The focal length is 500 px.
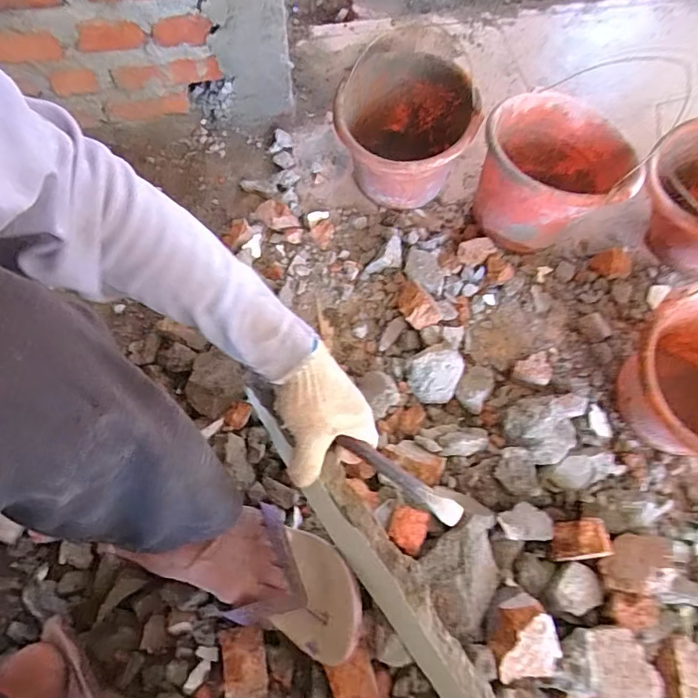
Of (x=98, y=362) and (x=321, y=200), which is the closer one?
(x=98, y=362)

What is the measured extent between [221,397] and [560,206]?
0.541 meters

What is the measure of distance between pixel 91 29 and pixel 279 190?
375mm

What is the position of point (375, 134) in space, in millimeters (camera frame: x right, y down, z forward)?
(51, -413, 965)

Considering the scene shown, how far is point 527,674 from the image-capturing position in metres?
0.517

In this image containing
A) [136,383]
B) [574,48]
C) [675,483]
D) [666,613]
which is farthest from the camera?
[574,48]

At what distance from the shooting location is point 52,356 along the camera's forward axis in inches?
8.02

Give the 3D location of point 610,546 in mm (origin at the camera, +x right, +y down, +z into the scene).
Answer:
(318, 240, 610)

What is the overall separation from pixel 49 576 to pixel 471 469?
0.560 metres

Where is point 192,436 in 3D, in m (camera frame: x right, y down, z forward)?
(-0.105, 0.059, 0.337)

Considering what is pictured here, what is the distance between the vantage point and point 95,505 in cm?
30.1

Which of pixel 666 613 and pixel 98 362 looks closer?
pixel 98 362

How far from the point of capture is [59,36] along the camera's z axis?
80.0cm

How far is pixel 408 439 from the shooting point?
0.695 m

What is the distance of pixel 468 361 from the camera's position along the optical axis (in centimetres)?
76.6

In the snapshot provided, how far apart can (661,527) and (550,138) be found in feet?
2.045

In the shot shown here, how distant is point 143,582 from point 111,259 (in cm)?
42.8

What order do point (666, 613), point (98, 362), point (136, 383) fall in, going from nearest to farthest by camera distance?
point (98, 362) < point (136, 383) < point (666, 613)

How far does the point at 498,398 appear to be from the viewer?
2.414 ft

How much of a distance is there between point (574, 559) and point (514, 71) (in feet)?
3.070

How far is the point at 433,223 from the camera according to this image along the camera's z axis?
89.1 cm

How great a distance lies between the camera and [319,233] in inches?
33.53

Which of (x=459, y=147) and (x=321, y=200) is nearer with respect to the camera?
(x=459, y=147)
